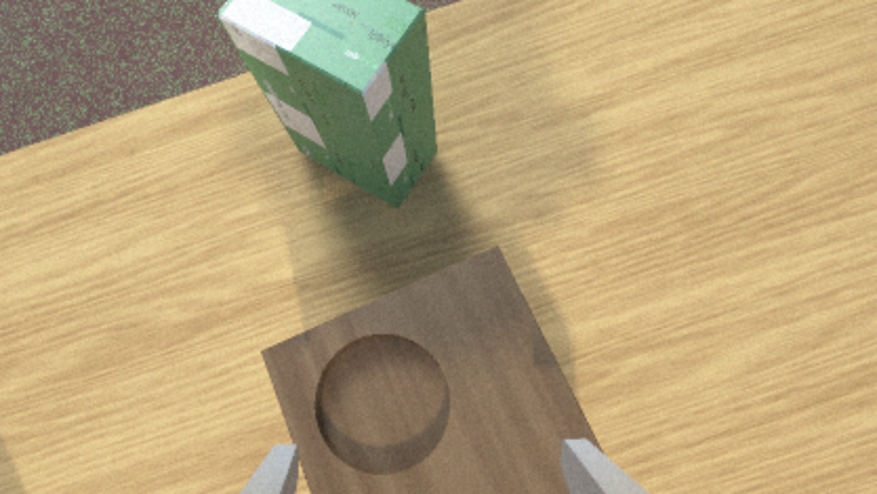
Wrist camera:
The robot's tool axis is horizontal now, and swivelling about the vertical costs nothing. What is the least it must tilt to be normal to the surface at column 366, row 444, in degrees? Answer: 90 degrees.
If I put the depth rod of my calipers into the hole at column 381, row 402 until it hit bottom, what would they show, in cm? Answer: 0.8 cm.
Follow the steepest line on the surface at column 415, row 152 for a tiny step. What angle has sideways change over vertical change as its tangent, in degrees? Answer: 0 degrees.
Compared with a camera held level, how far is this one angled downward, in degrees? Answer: 74 degrees.
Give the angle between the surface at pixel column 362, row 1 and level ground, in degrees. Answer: 0 degrees.
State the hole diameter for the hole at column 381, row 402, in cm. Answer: 3.8 cm.
